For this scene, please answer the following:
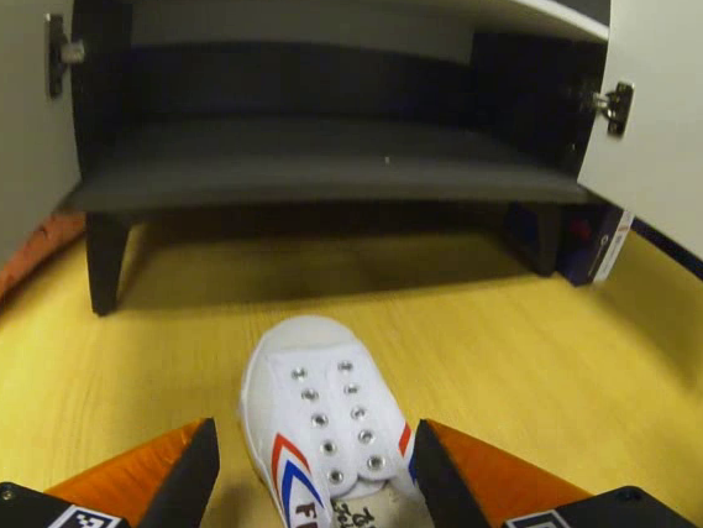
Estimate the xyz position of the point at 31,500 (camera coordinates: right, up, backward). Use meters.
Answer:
(-0.079, -0.069, -0.056)

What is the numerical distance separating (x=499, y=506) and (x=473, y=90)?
0.572 metres

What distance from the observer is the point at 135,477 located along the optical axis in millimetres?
91

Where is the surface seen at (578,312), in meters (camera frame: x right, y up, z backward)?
(0.229, -0.054, -0.347)

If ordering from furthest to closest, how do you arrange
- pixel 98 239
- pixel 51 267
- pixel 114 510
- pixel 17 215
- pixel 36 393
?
pixel 51 267, pixel 98 239, pixel 36 393, pixel 17 215, pixel 114 510

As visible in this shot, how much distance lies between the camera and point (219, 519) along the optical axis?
0.151 meters

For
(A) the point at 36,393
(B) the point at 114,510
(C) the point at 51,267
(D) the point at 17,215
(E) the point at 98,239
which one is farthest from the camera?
(C) the point at 51,267

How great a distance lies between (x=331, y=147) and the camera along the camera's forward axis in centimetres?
32.4

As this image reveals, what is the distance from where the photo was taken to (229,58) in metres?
0.395

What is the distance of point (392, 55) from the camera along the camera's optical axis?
0.448 meters

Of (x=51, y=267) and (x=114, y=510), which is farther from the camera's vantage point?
(x=51, y=267)

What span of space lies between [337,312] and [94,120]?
0.864ft

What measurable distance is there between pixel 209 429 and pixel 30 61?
21.2cm

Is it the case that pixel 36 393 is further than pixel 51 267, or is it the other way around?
pixel 51 267

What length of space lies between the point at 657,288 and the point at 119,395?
1.975 feet

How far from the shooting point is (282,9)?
1.210 ft

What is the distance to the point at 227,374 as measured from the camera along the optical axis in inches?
9.49

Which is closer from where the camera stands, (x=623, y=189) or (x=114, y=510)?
(x=114, y=510)

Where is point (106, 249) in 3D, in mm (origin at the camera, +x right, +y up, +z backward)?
(-181, 13, -252)

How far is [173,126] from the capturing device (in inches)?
14.08

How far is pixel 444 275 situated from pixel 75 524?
0.359 m

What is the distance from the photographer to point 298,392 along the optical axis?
0.605 feet

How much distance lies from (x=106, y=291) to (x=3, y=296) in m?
0.130
